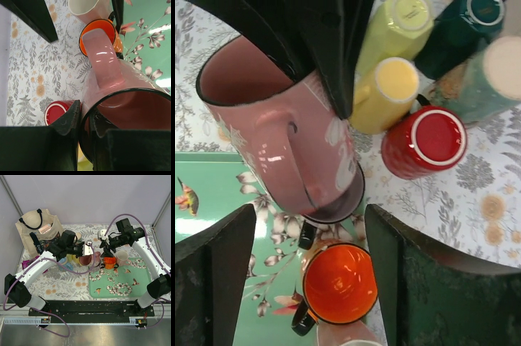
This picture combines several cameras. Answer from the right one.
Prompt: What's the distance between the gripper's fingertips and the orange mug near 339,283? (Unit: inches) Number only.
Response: 10.5

